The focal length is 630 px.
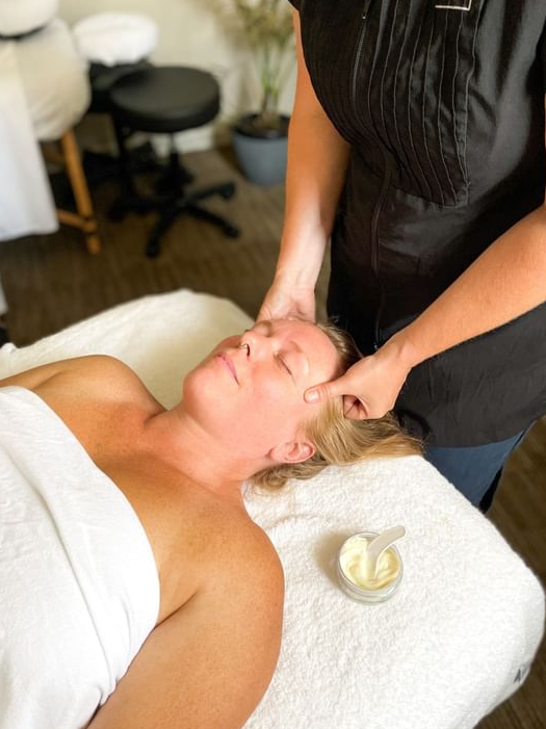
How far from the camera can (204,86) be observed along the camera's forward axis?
261 cm

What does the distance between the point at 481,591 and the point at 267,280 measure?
73.4 inches

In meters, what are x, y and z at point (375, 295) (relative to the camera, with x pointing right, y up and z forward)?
(0.19, 0.12, 1.13)

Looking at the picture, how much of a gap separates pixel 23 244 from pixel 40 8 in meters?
0.99

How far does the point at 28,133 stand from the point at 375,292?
1.72 meters

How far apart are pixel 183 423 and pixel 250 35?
2.70m

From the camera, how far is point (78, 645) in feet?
2.83

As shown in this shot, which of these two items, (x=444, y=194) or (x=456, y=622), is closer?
(x=444, y=194)

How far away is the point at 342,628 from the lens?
105 cm

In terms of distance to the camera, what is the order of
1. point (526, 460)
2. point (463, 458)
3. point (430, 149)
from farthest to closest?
point (526, 460) → point (463, 458) → point (430, 149)

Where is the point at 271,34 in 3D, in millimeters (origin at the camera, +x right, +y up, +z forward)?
(-5, 1638, 3127)

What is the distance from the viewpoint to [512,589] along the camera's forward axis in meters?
1.11

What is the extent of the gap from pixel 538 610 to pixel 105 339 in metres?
1.10

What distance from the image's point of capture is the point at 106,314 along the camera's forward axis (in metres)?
1.60

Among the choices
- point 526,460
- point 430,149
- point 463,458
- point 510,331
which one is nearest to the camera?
point 430,149

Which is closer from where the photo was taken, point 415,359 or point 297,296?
point 415,359

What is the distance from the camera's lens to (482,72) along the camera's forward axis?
751 mm

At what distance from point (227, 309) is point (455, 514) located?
0.77m

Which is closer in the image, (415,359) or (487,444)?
(415,359)

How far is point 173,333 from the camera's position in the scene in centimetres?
155

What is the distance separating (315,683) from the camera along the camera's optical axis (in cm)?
100

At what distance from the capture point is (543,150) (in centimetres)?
81

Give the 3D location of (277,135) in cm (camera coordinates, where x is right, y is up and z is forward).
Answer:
(2, 114, 314)
